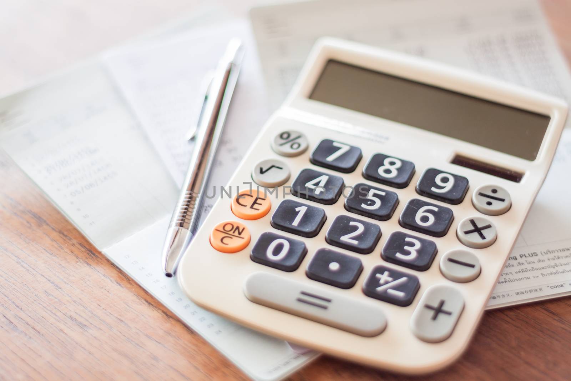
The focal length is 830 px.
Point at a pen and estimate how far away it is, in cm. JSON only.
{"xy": [202, 157], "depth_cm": 33.2}
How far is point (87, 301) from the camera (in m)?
0.30
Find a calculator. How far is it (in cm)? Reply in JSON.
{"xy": [377, 206], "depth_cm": 30.2}
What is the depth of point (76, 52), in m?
0.41
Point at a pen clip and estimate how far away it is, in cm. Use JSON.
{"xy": [203, 104], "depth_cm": 37.2}
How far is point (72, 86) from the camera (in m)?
0.38
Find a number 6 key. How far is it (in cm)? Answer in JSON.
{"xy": [427, 217], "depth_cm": 29.9}
